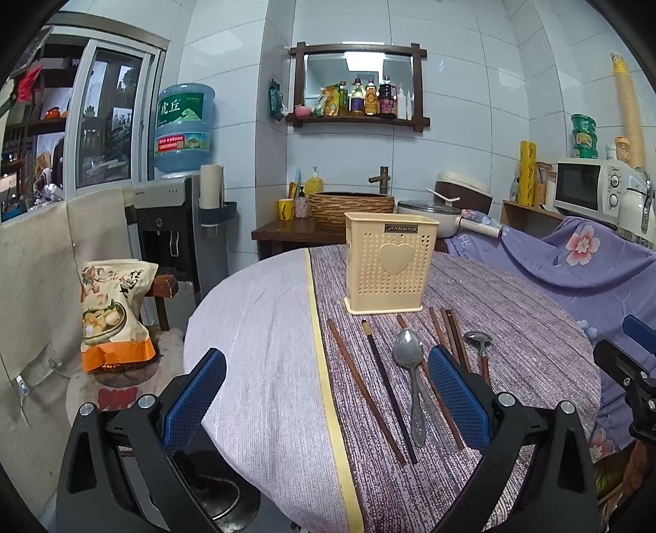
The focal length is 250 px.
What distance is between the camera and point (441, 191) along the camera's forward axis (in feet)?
3.48

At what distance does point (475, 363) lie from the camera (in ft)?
0.90

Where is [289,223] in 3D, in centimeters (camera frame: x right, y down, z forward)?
(-18.1, -24.7, 116.1)

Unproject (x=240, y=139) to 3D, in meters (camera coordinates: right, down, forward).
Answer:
(-0.376, -0.589, 0.925)

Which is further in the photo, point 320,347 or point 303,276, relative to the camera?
point 303,276

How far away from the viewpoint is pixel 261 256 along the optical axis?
1.12 m

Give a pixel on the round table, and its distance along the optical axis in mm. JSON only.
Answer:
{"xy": [254, 328], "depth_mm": 357}

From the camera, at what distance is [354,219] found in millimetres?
341

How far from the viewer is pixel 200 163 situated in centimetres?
87.2

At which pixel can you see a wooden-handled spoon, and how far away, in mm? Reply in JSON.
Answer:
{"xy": [479, 342], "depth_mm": 316}

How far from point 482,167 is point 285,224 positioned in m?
1.13

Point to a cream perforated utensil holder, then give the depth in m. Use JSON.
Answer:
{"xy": [388, 262], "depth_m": 0.370}

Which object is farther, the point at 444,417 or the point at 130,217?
the point at 130,217

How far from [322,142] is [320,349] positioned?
1.24 m

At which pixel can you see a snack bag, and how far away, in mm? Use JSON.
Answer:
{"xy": [113, 311], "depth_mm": 348}

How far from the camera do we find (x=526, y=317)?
1.211ft

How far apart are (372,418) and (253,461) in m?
0.12

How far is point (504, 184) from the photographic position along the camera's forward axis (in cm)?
112.9

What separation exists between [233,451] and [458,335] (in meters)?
0.33

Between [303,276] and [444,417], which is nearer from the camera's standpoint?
[444,417]

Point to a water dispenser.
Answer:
[181,229]

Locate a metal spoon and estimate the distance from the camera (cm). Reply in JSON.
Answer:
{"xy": [408, 352], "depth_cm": 27.9}

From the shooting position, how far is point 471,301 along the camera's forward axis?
437mm
